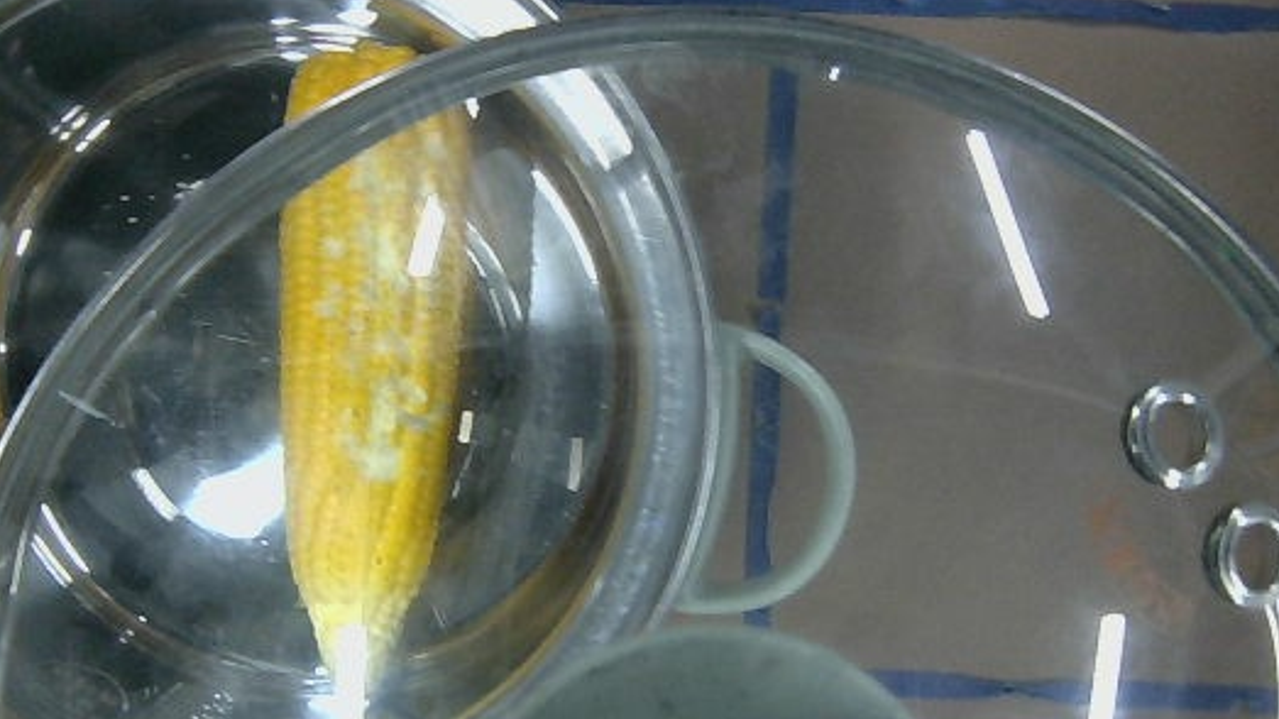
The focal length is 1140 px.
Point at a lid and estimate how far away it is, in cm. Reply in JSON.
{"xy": [1116, 566], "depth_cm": 39.5}
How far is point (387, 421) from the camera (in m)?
0.28
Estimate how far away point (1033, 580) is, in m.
0.41
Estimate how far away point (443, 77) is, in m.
0.19
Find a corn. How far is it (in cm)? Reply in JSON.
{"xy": [370, 235], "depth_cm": 26.7}
